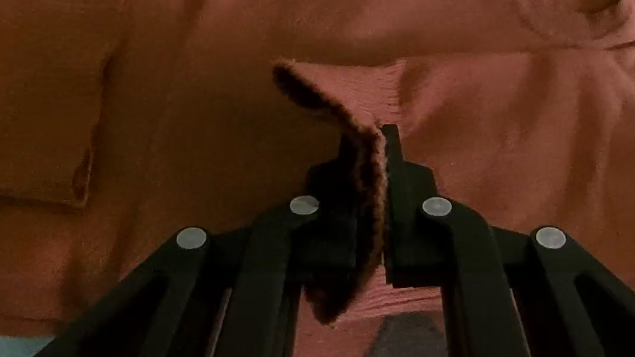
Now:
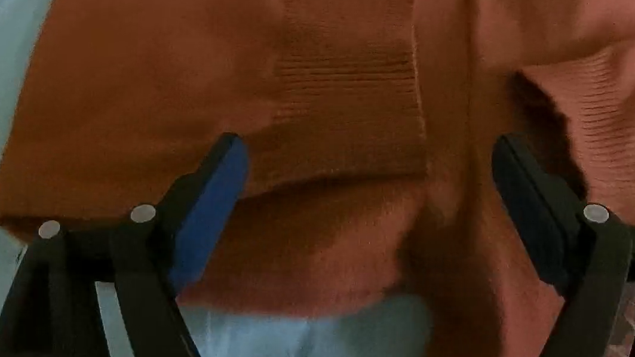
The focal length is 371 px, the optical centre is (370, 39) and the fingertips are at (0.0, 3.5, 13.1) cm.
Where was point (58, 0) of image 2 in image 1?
out of view
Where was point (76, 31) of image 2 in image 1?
out of view
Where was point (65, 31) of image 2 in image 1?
out of view
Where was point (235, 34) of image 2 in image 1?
out of view
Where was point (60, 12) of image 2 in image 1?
out of view
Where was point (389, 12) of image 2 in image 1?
[87, 13]
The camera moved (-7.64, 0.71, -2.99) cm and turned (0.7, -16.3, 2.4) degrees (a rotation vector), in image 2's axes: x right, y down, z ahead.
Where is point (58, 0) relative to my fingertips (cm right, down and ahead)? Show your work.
Same point in image 1: out of view, so can't triangulate
Depth by eye ≈ 15.3 cm
Right of the camera ≈ -17.6 cm
Down from the camera ≈ -2.2 cm
From the fingertips = (right, down, depth) − fingertips = (-17.6, -2.2, 15.3) − (0.0, 3.5, 13.1) = (-17.6, -5.7, 2.2) cm
Between the fingers? no
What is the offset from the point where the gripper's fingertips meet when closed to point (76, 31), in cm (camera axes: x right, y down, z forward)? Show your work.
Same point in image 1: out of view, so can't triangulate
Depth by eye ≈ 14.8 cm
Right of the camera ≈ -15.2 cm
Down from the camera ≈ -0.4 cm
From the fingertips = (right, down, depth) − fingertips = (-15.2, -0.4, 14.8) − (0.0, 3.5, 13.1) = (-15.2, -3.9, 1.7) cm
Between the fingers? no
